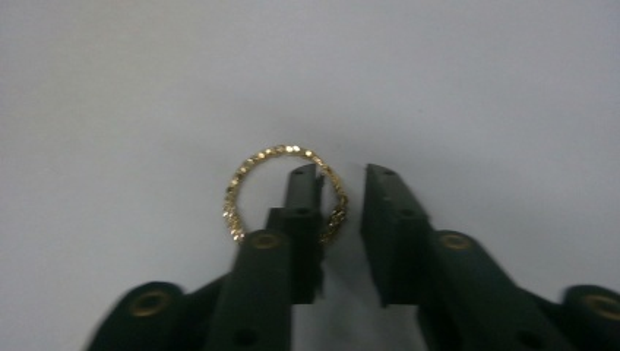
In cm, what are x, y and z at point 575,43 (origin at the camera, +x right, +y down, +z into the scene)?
(12.1, -6.0, 14.4)

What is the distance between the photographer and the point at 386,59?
0.145m

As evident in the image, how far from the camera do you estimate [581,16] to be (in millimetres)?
150

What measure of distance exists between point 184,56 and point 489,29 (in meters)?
0.145

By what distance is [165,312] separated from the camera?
0.058 metres

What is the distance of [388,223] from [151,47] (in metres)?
0.144

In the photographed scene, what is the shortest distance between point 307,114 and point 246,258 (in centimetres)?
8.1

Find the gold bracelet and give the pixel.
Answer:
[284,192]

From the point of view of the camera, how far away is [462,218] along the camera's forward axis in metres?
0.113

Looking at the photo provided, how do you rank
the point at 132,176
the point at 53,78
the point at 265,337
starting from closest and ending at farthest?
the point at 265,337
the point at 132,176
the point at 53,78

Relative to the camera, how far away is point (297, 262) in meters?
0.077

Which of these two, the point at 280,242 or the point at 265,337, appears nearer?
the point at 265,337

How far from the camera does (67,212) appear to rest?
4.77 inches

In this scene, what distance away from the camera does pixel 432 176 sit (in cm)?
12.1

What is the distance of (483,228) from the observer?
0.366ft

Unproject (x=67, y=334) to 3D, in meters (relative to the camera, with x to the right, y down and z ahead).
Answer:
(-0.079, 0.052, 0.104)

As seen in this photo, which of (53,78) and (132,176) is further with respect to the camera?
(53,78)

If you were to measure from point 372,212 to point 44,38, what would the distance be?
185 mm
